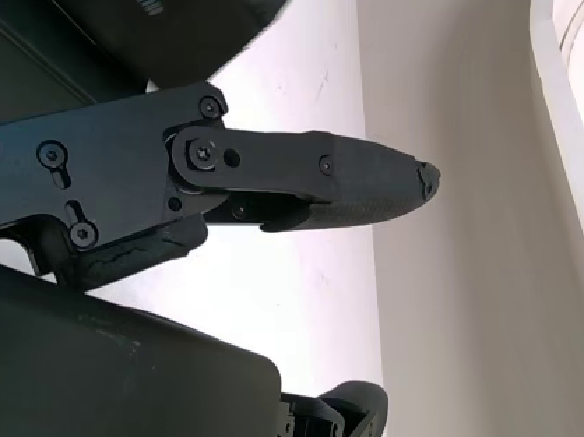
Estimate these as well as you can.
<question>how far away is the surface at 527,402 from the surface at 0,41
Measure in mm.</question>
<answer>roughly 650 millimetres</answer>
<question>Guess how far the surface at 0,41 is from the lens. Measure in mm.</question>
<answer>roughly 146 millimetres</answer>
<question>Depth to the surface at 527,136, please. Measure in mm.</question>
<answer>roughly 749 millimetres</answer>
<question>Give me the depth of the surface at 537,4. Measure in mm.</question>
<answer>roughly 711 millimetres</answer>
<question>Given the surface at 527,402 and the surface at 17,74, return the one closer to the camera.</question>
<answer>the surface at 17,74</answer>
